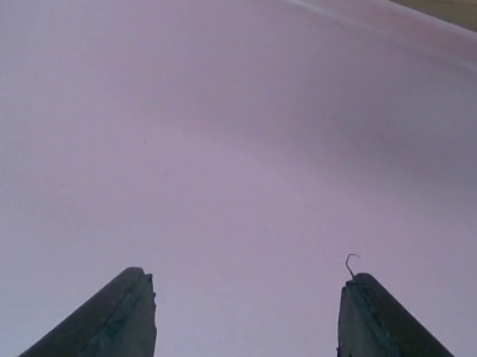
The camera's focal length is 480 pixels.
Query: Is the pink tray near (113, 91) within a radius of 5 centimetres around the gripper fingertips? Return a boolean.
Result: False
